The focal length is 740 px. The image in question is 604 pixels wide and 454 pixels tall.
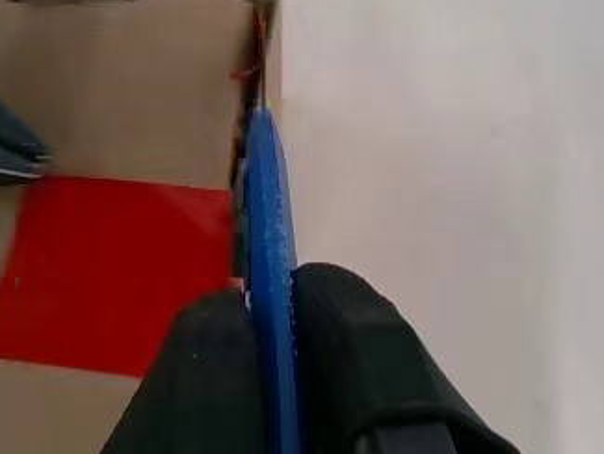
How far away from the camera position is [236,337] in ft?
0.246

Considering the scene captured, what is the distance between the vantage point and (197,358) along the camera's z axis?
0.072 metres

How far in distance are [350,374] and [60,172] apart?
0.102 m

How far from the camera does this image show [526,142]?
0.770 ft

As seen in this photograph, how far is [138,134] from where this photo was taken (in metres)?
0.150

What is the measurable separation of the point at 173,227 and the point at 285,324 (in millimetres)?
65

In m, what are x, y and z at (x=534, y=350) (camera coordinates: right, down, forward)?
(0.067, 0.036, 0.216)

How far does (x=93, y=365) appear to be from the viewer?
133 mm

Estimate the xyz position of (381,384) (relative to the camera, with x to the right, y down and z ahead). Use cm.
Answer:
(0.7, 1.4, 6.5)

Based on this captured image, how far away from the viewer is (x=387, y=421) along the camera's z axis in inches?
2.44

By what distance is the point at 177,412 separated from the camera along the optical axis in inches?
2.51

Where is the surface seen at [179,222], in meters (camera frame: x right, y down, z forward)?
(-0.024, -0.001, 0.142)

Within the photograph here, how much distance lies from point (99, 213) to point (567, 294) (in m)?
0.142

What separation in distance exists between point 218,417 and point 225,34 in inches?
4.25

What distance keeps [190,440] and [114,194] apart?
0.093m

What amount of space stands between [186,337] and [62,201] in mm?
81

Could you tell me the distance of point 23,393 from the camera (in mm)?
131

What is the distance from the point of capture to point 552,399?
0.698 ft
